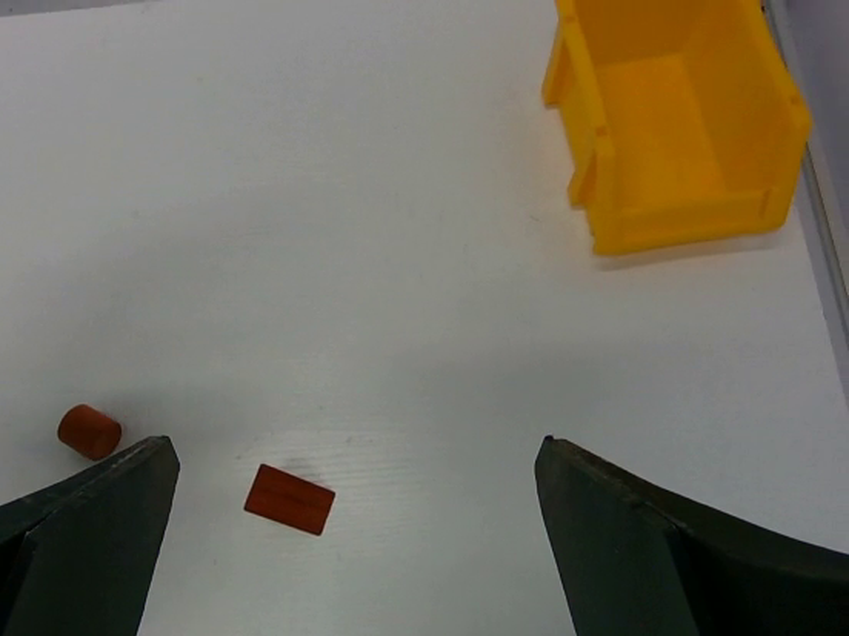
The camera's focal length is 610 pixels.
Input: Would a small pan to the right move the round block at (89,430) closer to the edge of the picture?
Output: yes
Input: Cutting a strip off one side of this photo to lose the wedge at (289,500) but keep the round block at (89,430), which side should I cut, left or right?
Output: right
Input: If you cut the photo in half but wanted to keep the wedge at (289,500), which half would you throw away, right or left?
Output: right
